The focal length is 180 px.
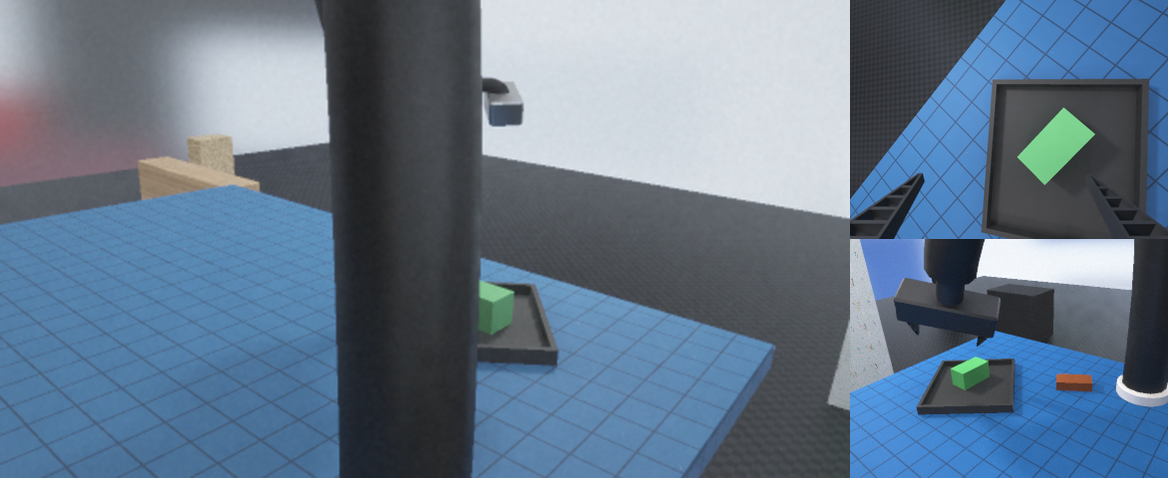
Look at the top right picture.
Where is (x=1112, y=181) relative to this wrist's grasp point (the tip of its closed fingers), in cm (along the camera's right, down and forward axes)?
(11.3, 2.8, 7.2)

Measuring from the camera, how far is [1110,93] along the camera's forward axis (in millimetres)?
193

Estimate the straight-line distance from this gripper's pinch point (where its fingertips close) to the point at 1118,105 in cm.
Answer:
15.3

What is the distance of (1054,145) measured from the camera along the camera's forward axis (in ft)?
0.56

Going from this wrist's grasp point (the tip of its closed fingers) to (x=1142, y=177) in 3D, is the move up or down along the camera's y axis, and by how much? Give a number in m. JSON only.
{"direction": "down", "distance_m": 0.018}

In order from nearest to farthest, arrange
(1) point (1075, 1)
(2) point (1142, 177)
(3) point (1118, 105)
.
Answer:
(2) point (1142, 177), (3) point (1118, 105), (1) point (1075, 1)

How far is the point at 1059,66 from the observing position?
0.21m

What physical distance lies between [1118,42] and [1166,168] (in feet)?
0.47

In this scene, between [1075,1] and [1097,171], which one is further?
[1075,1]

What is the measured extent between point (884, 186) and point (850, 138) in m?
1.47

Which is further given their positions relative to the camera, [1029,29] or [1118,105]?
[1029,29]

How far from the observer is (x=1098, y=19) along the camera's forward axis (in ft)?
0.67

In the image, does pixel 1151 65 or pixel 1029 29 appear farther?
pixel 1029 29

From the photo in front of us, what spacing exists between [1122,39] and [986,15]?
1125 mm

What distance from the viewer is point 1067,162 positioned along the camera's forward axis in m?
0.20

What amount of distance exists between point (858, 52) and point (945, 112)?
165.2cm

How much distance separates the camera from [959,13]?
1.17 metres

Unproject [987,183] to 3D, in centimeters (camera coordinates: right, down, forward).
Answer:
(-2.6, 7.5, 20.7)

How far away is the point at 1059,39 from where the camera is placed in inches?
8.43

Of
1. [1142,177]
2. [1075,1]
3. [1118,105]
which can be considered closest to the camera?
[1142,177]

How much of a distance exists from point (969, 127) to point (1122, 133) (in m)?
0.18

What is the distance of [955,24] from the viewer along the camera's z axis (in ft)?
3.85

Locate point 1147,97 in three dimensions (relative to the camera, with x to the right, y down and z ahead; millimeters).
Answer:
(137, -21, 174)

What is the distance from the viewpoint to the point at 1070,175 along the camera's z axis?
7.77 inches

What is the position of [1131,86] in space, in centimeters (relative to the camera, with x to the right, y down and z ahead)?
(12.7, -3.5, 18.3)

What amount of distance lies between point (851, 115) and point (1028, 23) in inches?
65.53
